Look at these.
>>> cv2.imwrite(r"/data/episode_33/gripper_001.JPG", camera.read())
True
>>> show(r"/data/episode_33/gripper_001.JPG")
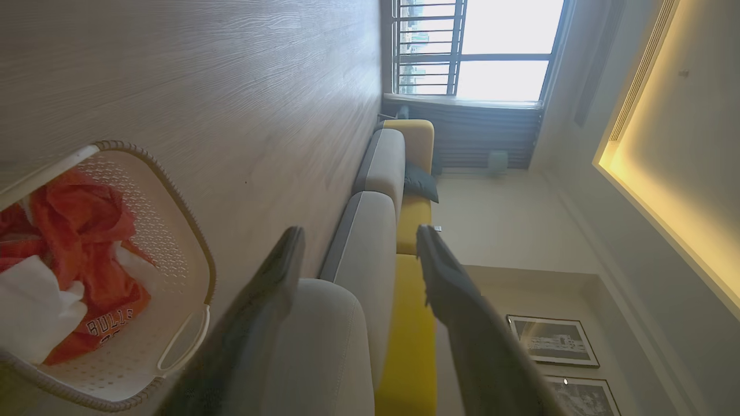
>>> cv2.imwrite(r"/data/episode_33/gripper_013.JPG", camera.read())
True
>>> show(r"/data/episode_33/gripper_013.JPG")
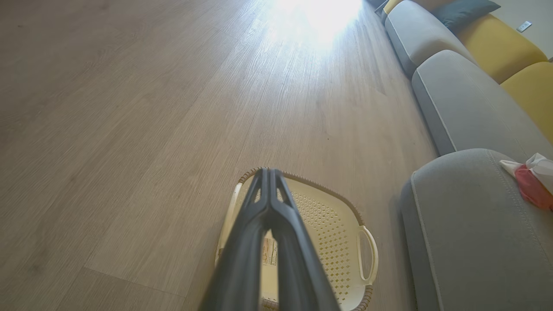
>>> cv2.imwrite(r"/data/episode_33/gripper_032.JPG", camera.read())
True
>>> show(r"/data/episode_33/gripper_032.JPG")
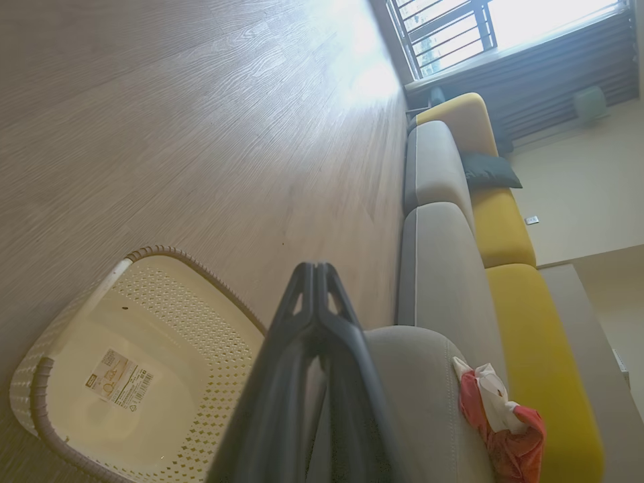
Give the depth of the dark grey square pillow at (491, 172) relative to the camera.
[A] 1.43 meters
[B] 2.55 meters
B
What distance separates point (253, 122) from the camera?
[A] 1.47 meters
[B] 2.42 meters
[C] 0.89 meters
C
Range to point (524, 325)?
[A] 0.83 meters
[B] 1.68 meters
B
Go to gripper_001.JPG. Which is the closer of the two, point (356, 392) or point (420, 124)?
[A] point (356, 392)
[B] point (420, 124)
A
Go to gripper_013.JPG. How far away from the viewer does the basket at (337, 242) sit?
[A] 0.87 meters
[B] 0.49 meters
B
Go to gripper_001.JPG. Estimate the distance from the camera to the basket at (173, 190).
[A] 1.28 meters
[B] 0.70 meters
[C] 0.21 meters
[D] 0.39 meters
D
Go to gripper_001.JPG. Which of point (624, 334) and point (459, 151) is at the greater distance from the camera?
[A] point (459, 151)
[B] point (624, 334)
A
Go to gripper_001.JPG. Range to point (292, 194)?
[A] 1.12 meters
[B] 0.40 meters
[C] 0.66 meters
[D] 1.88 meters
A
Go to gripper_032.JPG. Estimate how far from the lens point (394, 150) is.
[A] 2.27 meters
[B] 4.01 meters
A
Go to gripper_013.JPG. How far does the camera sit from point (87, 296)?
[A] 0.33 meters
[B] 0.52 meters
A
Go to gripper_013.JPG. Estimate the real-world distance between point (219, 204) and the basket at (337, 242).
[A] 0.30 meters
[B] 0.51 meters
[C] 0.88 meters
A
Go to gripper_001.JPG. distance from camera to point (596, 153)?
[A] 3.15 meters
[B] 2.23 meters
A
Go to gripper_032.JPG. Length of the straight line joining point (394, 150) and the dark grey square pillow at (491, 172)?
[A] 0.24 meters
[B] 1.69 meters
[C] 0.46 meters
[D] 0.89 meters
D
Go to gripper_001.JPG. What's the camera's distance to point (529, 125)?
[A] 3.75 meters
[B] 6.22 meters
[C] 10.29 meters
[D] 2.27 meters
A
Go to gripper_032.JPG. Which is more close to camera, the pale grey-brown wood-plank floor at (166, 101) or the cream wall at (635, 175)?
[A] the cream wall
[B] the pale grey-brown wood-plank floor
B
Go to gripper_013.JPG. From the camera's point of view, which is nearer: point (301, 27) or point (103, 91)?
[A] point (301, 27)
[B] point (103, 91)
B
